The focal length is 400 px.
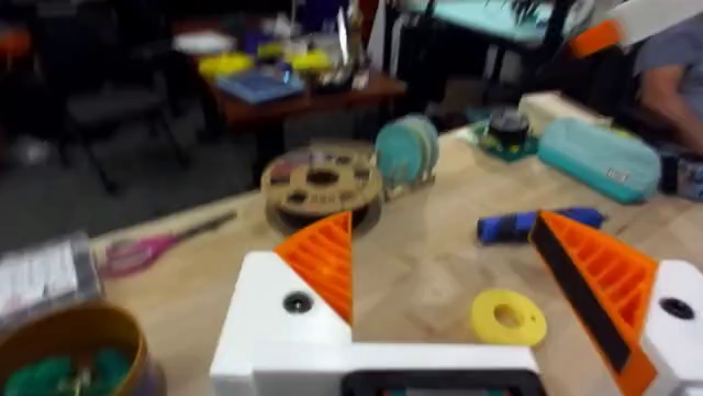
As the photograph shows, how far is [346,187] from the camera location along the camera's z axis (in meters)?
0.639

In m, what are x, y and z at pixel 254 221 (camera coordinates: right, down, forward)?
(-0.157, 0.032, 0.668)

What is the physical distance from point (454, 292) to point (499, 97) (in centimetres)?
197.2

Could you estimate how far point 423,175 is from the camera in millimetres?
760

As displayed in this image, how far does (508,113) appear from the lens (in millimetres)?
921

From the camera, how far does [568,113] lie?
94.3 centimetres

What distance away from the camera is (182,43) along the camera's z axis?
208.6 centimetres

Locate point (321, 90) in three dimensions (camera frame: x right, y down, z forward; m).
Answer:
(-0.096, -0.394, 1.418)

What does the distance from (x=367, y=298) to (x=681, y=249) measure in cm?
51.2

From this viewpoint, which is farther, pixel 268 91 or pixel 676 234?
pixel 268 91

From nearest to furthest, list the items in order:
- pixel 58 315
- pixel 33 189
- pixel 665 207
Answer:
pixel 58 315 → pixel 665 207 → pixel 33 189

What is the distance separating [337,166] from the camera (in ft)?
2.280

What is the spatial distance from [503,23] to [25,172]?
2.883 meters

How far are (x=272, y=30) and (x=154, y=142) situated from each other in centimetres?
137.3

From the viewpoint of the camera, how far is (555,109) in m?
0.968

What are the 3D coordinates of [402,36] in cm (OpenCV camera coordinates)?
(34.3, -104.8, 254.1)

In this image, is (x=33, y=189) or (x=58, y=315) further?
(x=33, y=189)

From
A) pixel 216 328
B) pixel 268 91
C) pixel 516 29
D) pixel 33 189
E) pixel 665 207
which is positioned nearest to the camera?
pixel 216 328

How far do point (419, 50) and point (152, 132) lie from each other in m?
2.007

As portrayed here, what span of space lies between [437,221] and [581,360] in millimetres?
285

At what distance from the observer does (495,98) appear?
2260 mm

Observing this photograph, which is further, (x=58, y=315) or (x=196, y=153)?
(x=196, y=153)

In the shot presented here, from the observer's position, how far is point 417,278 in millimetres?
569
